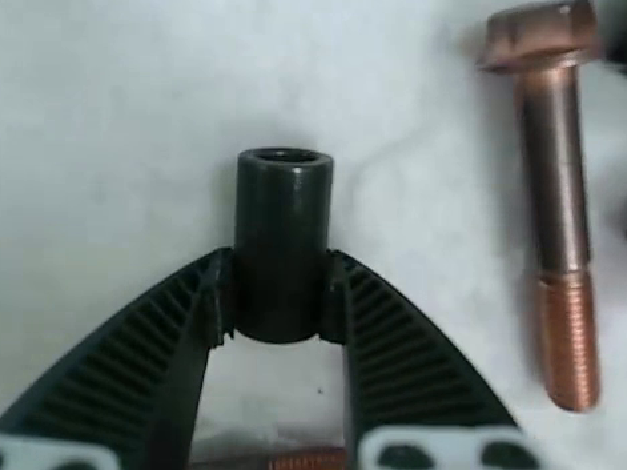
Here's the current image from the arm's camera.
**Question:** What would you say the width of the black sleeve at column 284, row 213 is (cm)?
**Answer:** Maybe 1.9 cm.

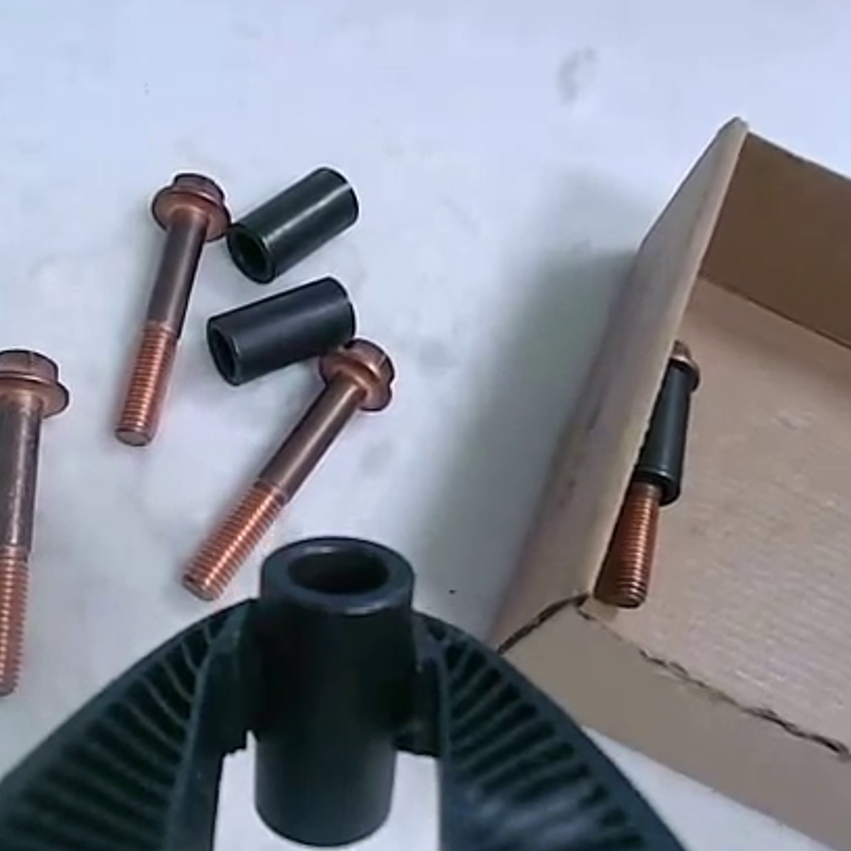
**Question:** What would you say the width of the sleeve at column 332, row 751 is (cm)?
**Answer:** Maybe 2.1 cm.

